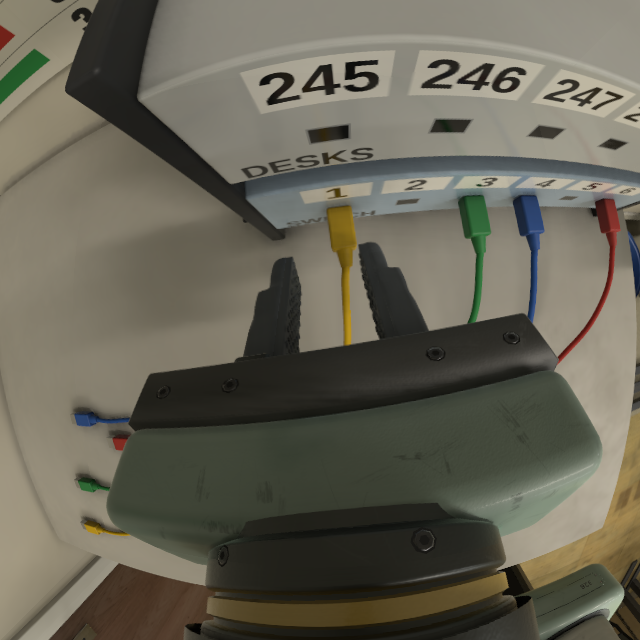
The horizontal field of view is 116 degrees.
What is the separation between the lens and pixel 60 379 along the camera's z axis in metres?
0.283

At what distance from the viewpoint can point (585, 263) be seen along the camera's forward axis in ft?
0.728

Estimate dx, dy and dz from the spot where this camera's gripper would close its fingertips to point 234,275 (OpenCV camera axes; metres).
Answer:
(-0.075, -0.009, 0.092)

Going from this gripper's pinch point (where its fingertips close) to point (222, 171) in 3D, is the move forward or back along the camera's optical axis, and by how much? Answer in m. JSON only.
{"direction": "back", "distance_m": 0.054}

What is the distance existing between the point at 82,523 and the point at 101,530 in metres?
0.040

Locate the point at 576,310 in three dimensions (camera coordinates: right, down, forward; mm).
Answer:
(239, -9, 226)

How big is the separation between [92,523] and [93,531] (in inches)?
0.46

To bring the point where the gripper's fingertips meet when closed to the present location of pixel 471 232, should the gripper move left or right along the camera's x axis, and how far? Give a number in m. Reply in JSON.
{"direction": "right", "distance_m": 0.086}

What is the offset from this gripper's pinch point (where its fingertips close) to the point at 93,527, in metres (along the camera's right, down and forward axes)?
(-0.311, 0.308, 0.120)

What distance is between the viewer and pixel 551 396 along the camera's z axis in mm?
52

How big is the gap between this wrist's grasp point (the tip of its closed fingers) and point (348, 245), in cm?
2.3

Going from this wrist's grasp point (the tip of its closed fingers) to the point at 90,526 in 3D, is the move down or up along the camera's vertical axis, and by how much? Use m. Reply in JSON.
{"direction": "down", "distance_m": 0.309}

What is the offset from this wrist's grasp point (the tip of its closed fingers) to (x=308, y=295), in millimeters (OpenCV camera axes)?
(-14, 8, 87)

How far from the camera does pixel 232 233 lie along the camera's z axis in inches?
9.91

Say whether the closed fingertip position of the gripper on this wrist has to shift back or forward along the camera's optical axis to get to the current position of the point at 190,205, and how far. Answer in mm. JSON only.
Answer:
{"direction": "forward", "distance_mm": 92}

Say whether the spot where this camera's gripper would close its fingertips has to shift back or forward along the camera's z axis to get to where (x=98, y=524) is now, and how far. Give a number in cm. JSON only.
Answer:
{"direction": "forward", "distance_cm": 12.9}

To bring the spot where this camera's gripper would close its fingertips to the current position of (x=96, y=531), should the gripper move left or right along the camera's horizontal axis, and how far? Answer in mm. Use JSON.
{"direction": "left", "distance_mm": 308}

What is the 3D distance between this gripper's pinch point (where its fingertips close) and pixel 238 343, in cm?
12.9

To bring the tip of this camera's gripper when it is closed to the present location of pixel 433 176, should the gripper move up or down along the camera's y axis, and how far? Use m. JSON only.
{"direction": "up", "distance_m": 0.043}

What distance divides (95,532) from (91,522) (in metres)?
0.016
